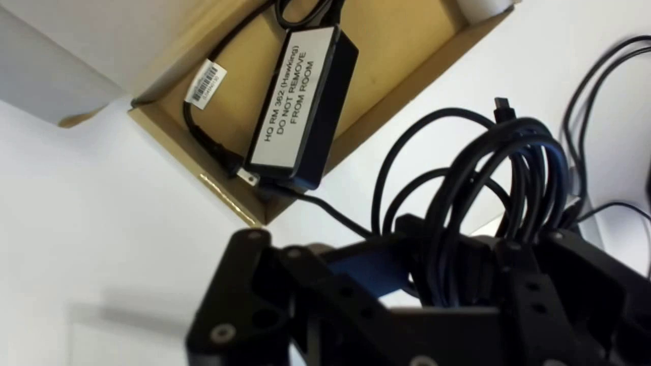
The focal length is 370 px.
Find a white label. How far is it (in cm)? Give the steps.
Position in the image: (211, 74)
Edges: (192, 103), (217, 64)
Apparent size = √((217 − 192)² + (103 − 64)²) = 46 px
Actual size ≈ 3.9 cm
Depth = focal length × actual size / apparent size = 370 × 3.9 / 46 = 31.4 cm
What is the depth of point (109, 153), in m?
0.287
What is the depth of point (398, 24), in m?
0.341
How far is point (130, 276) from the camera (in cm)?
32.3
